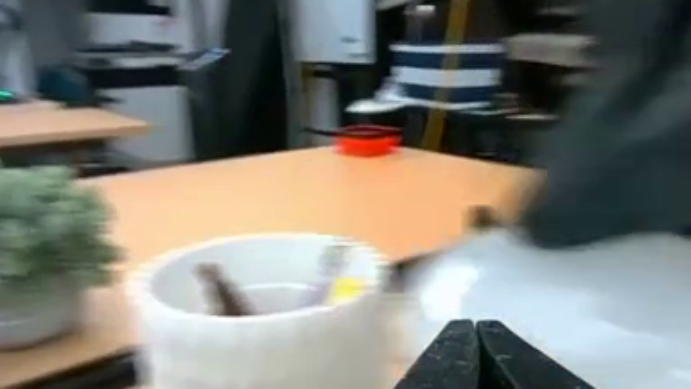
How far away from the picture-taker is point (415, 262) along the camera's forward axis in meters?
0.64

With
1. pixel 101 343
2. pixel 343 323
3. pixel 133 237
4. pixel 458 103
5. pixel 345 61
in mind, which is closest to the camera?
pixel 343 323

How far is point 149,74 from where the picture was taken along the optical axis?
334.6cm

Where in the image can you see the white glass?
(620, 323)

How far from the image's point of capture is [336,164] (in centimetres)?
123.3

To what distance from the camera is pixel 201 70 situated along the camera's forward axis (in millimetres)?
1815

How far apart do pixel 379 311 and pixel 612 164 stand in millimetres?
148

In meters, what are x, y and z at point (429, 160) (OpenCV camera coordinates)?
(0.183, -0.072, 1.247)

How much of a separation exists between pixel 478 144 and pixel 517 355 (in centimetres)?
233.6

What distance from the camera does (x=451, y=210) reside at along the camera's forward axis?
0.84 m

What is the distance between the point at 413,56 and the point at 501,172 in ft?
4.73

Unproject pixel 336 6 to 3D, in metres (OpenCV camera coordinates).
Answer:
(-0.046, -1.256, 4.056)

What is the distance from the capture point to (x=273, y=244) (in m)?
0.34

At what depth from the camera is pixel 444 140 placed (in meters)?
2.39

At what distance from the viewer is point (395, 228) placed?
77.0 centimetres

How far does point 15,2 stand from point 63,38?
26.0cm

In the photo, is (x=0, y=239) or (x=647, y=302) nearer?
(x=647, y=302)

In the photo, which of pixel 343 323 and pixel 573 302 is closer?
pixel 573 302
